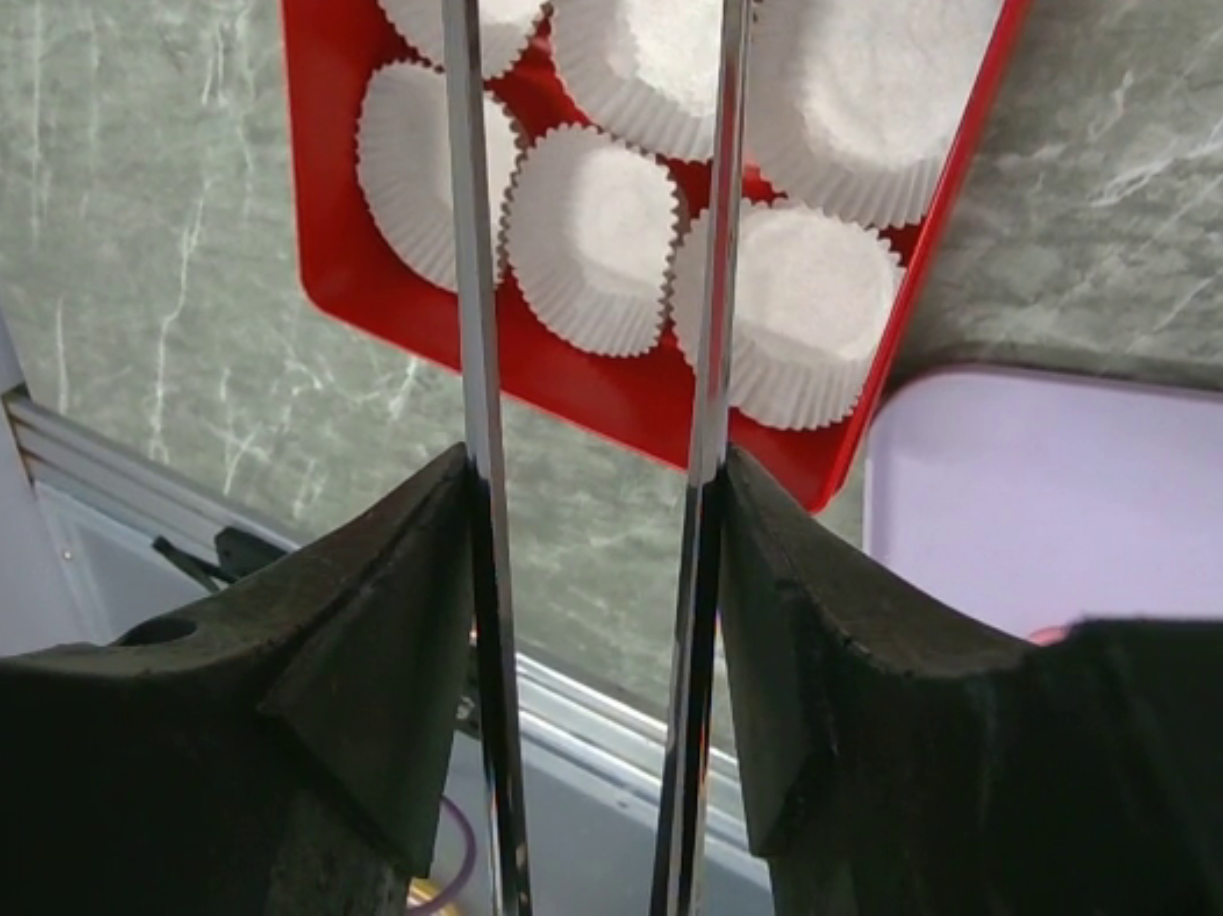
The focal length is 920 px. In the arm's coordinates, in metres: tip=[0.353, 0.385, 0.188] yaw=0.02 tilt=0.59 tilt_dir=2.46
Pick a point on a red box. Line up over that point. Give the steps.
Red box: at (635, 403)
Where the gripper would land: (844, 197)
Error right in the picture ≈ -0.058 m
Error up in the picture ≈ -0.076 m
Picture right, in the arm's axes = (cos(yaw), sin(yaw)) = (cos(0.02), sin(0.02)) = (1.000, 0.020)
Picture up, in the arm's axes = (-sin(yaw), cos(yaw)) = (-0.020, 1.000)
Move = error right × picture right + error up × picture up = -0.058 × (1.000, 0.020) + (-0.076) × (-0.020, 1.000) = (-0.056, -0.077) m
Goal = tip + move = (0.353, 0.385) + (-0.056, -0.077) = (0.297, 0.308) m
Length of the move = √((-0.056)² + (-0.077)²) = 0.095 m
Already lined up (within 0.02 m)? 0.095 ≥ 0.02, so no
